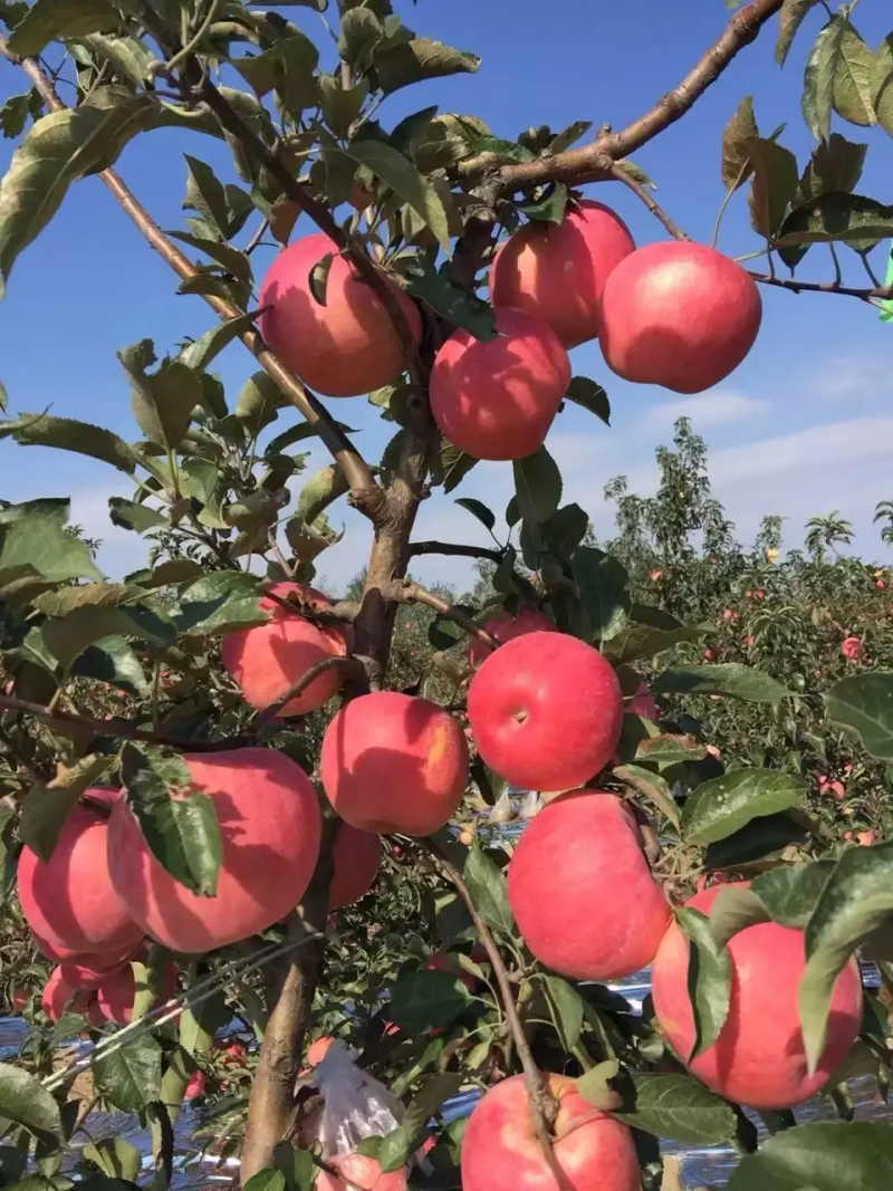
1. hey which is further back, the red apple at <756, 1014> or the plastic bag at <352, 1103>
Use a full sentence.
For the red apple at <756, 1014> versus the plastic bag at <352, 1103>, the deeper object is the plastic bag.
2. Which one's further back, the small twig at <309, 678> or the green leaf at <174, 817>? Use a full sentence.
Checking the small twig at <309, 678> against the green leaf at <174, 817>, the farther from the camera turns out to be the small twig.
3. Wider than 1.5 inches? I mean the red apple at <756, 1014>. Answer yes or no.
Yes
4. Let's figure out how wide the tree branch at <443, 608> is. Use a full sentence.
The estimated width of the tree branch at <443, 608> is 0.3 inches.
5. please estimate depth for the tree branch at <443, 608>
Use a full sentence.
The tree branch at <443, 608> has a depth from the camera of 30.8 inches.
